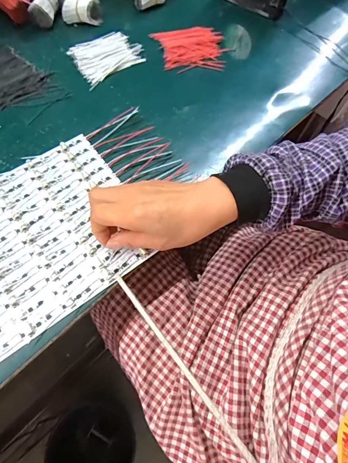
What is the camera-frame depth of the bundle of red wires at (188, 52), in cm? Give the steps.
Opposite edges: (151, 38), (222, 35)
Real span across the view ≈ 11.2 cm
Span in the image = √((222 − 151)² + (38 − 35)²) = 71 px
Focal length ≈ 300 px
Distance = focal length × real span / span in the image = 300 × 11.2 / 71 = 47.3 cm
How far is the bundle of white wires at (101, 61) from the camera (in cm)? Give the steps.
Opposite edges: (82, 75), (141, 44)
Real span across the view ≈ 10.2 cm
Span in the image = √((141 − 82)² + (75 − 44)²) = 67 px
Distance = focal length × real span / span in the image = 300 × 10.2 / 67 = 45.7 cm
